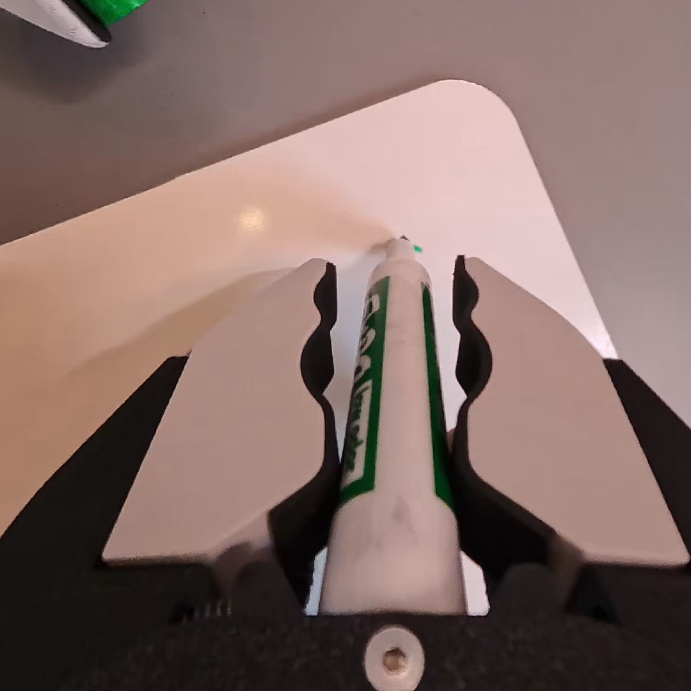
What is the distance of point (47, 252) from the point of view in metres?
0.164

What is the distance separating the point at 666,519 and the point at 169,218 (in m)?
0.151

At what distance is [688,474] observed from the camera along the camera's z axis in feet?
0.229

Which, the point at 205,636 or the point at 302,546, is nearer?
the point at 205,636

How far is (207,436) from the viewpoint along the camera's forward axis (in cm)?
8.2

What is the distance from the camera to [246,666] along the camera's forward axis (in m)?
0.053

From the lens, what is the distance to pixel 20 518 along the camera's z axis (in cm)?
7.3

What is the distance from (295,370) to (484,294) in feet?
0.145

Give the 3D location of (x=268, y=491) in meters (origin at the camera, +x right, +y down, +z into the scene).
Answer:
(-0.010, 0.019, 0.073)

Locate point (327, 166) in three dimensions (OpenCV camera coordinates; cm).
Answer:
(-0.5, -5.9, 16.3)

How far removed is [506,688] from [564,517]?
0.024 meters

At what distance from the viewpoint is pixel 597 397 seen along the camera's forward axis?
0.082 m

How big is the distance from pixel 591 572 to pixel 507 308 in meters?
0.055

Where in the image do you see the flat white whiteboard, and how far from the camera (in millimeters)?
(47, 349), 165 millimeters

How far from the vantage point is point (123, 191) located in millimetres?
165

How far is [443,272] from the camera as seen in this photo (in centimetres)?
16.3
